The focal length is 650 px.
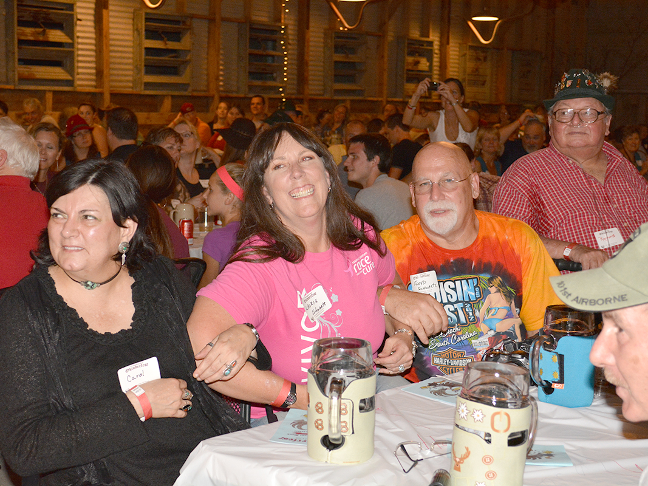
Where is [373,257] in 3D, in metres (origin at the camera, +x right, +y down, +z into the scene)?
(0.17, 0.05, 2.25)

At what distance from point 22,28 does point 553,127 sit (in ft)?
27.4

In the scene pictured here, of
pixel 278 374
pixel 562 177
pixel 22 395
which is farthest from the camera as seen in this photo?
pixel 562 177

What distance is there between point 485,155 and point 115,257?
6325mm

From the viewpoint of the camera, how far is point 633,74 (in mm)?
16432

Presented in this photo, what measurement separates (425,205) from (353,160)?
293 centimetres

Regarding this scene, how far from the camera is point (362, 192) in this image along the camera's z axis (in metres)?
4.90

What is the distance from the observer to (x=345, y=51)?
12.9 m

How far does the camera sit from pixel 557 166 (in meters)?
3.30

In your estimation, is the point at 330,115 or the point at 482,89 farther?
the point at 482,89

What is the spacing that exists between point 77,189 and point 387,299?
1.01m

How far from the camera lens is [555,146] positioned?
3.39 m

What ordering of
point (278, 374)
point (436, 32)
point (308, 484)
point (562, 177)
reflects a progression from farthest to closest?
point (436, 32)
point (562, 177)
point (278, 374)
point (308, 484)

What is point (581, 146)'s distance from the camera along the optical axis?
10.8 feet

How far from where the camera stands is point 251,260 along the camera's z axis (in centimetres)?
192

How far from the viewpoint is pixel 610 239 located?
319 cm

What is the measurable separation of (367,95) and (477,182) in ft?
36.5

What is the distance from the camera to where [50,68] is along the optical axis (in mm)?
9566

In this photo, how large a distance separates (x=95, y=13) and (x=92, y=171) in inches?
355

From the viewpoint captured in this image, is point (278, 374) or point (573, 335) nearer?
point (573, 335)

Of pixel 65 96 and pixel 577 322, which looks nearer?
pixel 577 322

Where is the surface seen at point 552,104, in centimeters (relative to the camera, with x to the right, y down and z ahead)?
(120, -73, 342)

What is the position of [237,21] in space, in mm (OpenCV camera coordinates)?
(-1499, -3822, 11234)
